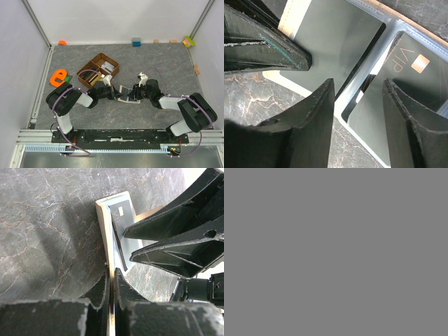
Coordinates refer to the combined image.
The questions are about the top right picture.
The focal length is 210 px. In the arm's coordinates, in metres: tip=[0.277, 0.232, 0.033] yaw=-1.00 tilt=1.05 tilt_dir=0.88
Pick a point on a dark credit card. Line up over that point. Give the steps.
Dark credit card: pixel (428, 72)
Spot straight below the gripper: (365, 81)
Gap right in the picture ≈ 0.046 m
Gap up in the picture ≈ 0.006 m
Picture right, in the arm's axes = (cos(yaw), sin(yaw)) = (cos(-1.00), sin(-1.00)) = (0.540, -0.841)
Picture up, in the arm's axes = (-sin(yaw), cos(yaw)) = (0.841, 0.540)
Move = gap right × picture right + gap up × picture up = 0.046 × (0.540, -0.841) + 0.006 × (0.841, 0.540) = (0.030, -0.035) m
Goal = tip + move = (0.277, 0.232) + (0.030, -0.035) = (0.307, 0.197) m
Distance to move = √(0.030² + (-0.035)²) = 0.046 m
Lined up to begin with (within 0.02 m)? 0.046 ≥ 0.02, so no
